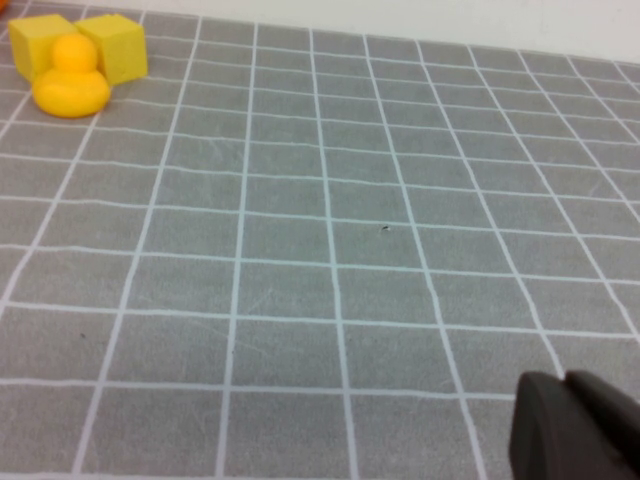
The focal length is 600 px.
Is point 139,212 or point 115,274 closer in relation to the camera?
point 115,274

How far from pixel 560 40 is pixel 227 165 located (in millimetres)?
443

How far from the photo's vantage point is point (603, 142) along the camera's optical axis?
52.5 centimetres

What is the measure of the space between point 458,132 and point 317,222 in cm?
18.3

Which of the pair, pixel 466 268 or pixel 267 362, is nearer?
pixel 267 362

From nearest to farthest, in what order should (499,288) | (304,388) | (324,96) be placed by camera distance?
(304,388) < (499,288) < (324,96)

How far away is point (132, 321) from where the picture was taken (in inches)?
11.87

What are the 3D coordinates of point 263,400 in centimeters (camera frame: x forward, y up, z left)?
(27.8, -6.7, 2.5)

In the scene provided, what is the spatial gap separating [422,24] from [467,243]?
1.123ft

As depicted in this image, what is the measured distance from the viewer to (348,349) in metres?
0.307

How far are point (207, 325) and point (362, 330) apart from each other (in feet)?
0.263

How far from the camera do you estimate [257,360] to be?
0.965 feet

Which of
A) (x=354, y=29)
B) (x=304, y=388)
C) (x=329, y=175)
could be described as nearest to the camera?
(x=304, y=388)

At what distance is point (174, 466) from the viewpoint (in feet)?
0.812

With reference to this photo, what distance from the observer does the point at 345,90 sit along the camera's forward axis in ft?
1.737

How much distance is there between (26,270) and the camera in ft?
1.043

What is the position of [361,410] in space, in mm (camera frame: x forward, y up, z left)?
(281, -73, -20)

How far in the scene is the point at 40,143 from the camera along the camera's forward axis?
407 millimetres

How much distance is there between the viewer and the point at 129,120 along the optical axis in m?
0.444

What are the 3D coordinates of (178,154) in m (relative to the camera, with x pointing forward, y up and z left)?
(0.419, 0.068, 0.096)

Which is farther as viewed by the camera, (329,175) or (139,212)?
(329,175)

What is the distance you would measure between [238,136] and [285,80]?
106 millimetres

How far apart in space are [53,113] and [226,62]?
164 mm
